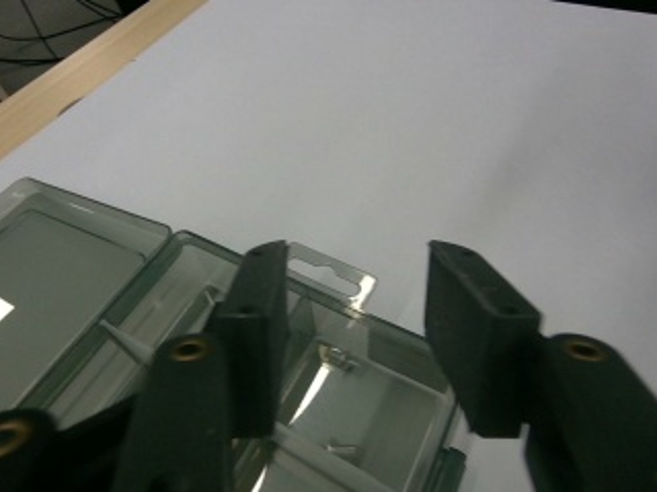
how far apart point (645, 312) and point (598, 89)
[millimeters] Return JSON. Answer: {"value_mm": 167}
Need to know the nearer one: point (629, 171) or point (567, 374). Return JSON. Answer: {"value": "point (567, 374)"}
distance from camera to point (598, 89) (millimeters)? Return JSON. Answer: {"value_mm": 293}
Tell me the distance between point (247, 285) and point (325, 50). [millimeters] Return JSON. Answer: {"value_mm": 302}
